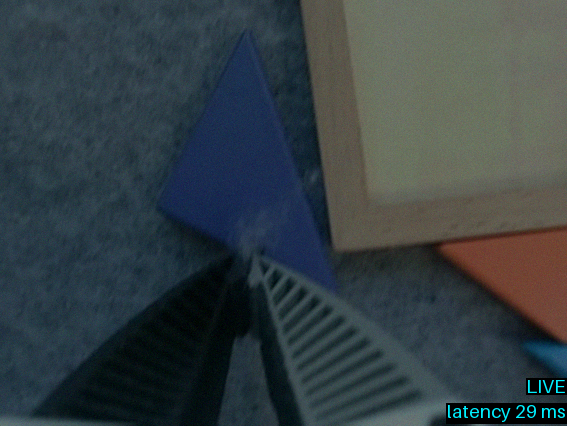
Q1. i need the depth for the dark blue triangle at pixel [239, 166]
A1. 4.8 in

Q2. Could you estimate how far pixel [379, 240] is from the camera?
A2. 4.8 in

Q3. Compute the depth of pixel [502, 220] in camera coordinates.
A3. 4.7 in

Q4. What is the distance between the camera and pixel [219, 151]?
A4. 4.8 in

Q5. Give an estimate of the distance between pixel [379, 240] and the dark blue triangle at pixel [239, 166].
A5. 1.4 in

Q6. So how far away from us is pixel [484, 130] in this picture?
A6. 4.9 in

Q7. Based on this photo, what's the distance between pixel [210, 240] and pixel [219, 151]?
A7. 0.9 in

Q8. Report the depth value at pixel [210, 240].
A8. 5.1 in

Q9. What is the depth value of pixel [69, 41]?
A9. 5.2 in

